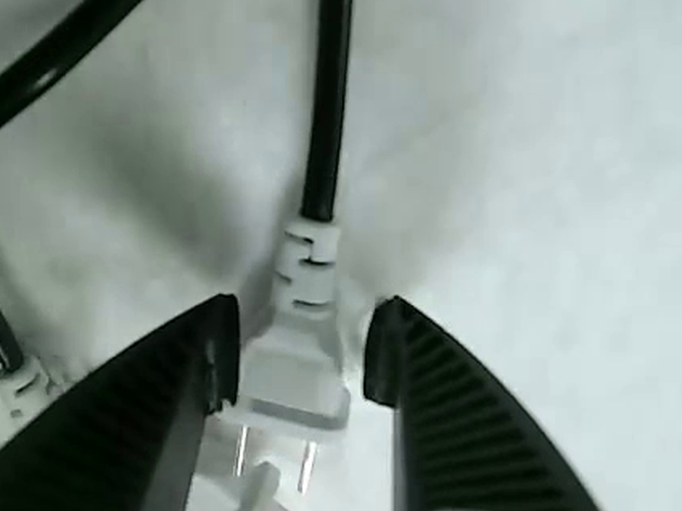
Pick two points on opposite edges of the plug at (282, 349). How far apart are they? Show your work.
Real size ≈ 1.7 cm
Edge pixels: (250, 339), (342, 368)
Size in the image = √((342 - 250)² + (368 - 339)²) = 96 px
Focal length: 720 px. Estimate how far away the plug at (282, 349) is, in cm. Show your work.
Distance from the camera = focal length × real size / size in the image = 720 × 1.7 / 96 = 12.8 cm
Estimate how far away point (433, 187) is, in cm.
11.6
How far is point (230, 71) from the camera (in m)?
0.109
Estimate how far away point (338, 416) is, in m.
0.132
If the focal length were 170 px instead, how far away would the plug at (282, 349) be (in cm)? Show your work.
Distance from the camera = focal length × real size / size in the image = 170 × 1.7 / 96 = 3.0 cm
